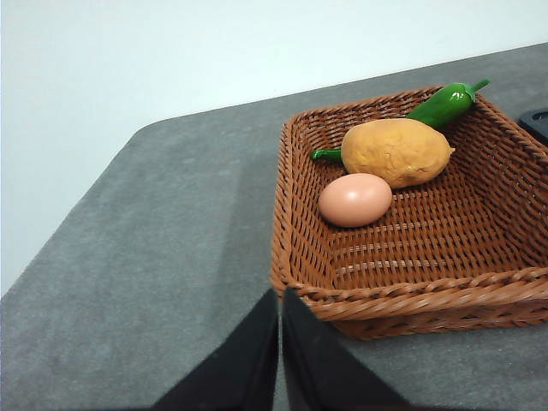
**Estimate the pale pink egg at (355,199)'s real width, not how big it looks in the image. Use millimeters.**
~42mm

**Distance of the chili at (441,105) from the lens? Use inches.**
~14.5in

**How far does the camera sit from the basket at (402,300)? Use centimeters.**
~18.9cm

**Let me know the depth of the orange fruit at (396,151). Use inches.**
~12.8in

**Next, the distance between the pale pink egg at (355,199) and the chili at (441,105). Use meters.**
~0.145m

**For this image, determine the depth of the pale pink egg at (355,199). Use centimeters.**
~30.1cm

